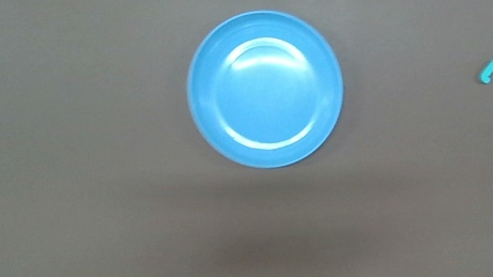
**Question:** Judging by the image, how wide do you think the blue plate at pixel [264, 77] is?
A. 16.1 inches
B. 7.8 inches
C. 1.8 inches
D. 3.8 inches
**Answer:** B.

